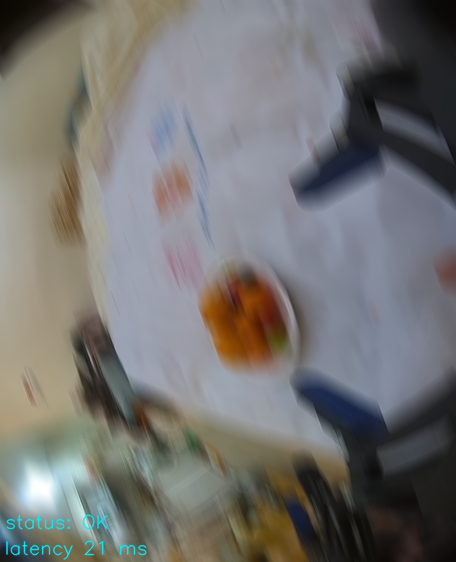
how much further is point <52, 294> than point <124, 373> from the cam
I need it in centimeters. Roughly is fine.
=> 51 centimeters
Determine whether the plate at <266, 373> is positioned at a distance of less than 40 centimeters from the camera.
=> yes
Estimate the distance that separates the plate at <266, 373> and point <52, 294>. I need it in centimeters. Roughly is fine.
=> 161 centimeters
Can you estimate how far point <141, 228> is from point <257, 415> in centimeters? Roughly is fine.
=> 53 centimeters
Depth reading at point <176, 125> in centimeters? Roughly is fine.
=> 34 centimeters
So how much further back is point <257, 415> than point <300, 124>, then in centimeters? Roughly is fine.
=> 16 centimeters
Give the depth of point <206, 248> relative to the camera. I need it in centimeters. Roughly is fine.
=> 38 centimeters
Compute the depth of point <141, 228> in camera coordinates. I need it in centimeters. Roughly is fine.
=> 53 centimeters
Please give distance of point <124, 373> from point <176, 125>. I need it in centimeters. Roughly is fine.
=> 76 centimeters
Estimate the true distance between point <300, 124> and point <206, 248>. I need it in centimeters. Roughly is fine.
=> 26 centimeters
